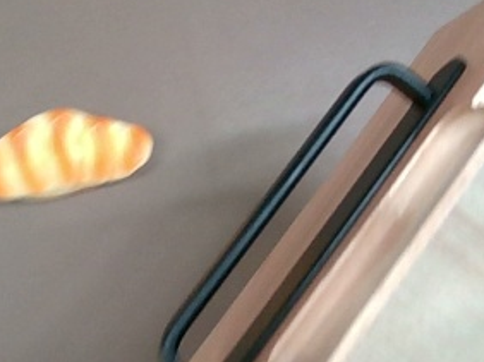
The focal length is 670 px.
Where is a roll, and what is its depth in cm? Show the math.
Position in the image: (59, 153)
Endpoints: (46, 112), (67, 192)
Apparent size = √((67 − 46)² + (192 − 112)²) = 83 px
Real size ≈ 6.1 cm
Distance from the camera = focal length × real size / apparent size = 670 × 6.1 / 83 = 49.2 cm
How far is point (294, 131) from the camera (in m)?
0.543
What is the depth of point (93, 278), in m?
0.514
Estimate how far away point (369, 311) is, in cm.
23.9
